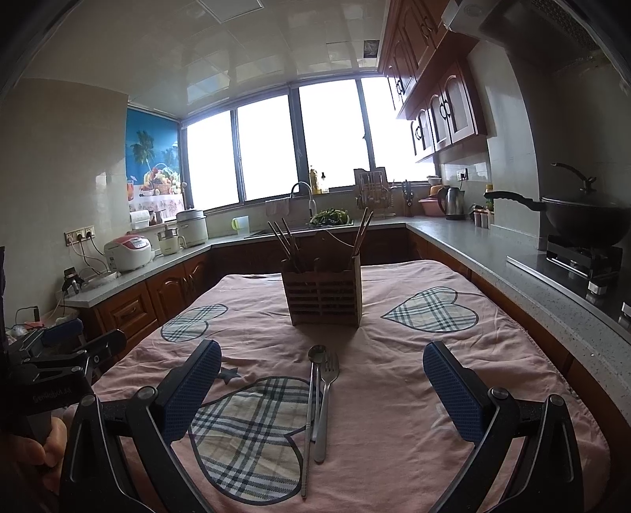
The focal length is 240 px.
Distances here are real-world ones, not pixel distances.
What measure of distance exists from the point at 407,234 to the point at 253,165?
1.694 m

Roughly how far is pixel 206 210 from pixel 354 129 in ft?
5.772

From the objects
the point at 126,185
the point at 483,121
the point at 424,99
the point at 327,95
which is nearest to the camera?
the point at 483,121

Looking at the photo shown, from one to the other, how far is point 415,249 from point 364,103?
164.4 cm

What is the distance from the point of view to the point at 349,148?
2.111 metres

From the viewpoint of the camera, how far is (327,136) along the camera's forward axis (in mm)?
2104

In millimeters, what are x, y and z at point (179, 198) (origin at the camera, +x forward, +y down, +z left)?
(2256, -796, 1552)

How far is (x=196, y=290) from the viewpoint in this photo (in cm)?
153.1

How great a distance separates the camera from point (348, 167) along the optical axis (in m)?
2.159

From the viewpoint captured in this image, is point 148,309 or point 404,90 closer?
point 148,309

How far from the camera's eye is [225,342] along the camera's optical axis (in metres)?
0.450

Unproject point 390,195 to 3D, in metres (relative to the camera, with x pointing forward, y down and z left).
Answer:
(1.824, -0.605, -0.558)

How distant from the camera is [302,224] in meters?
2.103

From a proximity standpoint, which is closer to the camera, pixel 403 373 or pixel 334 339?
pixel 403 373

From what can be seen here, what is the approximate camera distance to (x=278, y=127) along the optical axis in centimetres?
212.6

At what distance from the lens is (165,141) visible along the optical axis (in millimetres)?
1925

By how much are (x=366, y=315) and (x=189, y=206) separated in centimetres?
260.7

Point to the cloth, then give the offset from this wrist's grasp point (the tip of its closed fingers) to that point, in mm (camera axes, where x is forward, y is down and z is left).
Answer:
(393, 414), offset (115, 134, -86)
